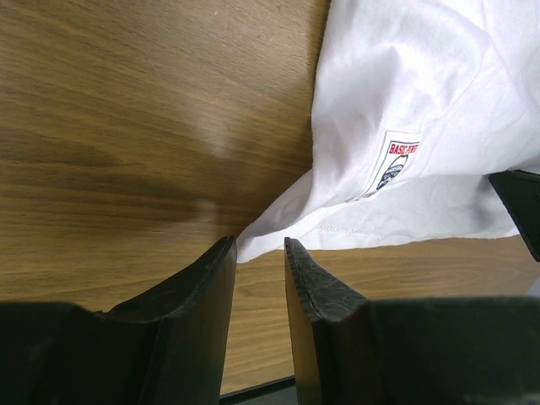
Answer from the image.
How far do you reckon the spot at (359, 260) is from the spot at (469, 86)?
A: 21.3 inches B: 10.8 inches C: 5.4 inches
C
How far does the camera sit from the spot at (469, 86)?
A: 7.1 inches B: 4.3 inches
A
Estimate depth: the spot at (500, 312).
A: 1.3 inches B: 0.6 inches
A
